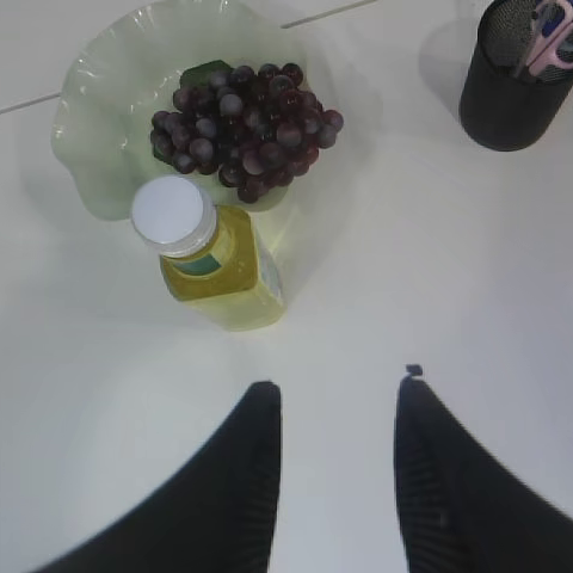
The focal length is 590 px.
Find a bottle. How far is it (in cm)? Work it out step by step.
Location: (219, 269)
Endpoints: (164, 278), (253, 229)
Size in pixels = √((253 - 164)² + (278 - 229)²) = 102 px
Real size ≈ 6.2 cm
Distance from the camera = focal length × real size / size in pixels = 590 × 6.2 / 102 = 35.9 cm
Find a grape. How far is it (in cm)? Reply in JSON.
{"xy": [293, 71], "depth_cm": 46.2}
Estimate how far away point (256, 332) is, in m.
0.485
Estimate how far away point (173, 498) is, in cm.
7.6
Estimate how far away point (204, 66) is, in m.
0.497
